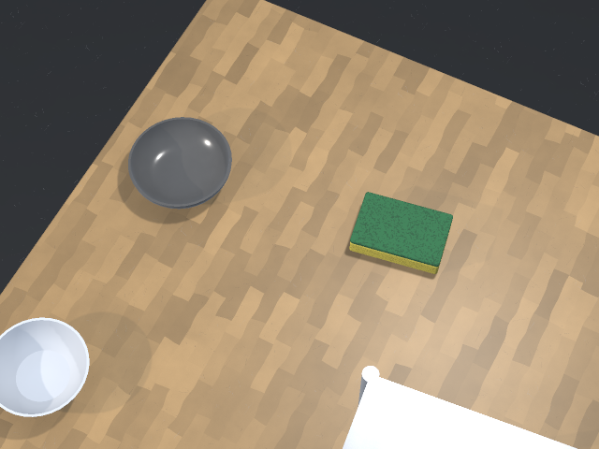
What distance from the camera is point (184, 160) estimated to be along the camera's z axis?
139.9 centimetres

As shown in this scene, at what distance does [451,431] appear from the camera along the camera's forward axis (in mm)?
899

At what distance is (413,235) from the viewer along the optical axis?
131.9 centimetres

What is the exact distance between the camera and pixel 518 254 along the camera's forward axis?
133.6 centimetres

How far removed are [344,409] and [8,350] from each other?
1.299ft

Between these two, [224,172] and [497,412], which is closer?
[497,412]

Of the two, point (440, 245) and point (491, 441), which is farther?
point (440, 245)

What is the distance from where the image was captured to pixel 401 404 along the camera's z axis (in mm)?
910

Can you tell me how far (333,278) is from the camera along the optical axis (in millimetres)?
1325

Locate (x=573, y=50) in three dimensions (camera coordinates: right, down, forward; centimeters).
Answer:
(64.1, -40.6, 255.0)

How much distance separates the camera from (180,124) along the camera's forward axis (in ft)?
4.587

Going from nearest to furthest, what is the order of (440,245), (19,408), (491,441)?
(491,441)
(19,408)
(440,245)

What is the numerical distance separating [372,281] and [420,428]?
434mm

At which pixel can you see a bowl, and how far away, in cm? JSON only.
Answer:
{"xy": [180, 163], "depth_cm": 139.8}

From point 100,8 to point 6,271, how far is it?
2.333 feet

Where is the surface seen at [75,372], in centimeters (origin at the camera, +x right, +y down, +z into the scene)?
(-26.0, 17.2, 126.3)

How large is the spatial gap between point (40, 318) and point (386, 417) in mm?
522

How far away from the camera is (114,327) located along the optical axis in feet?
4.260
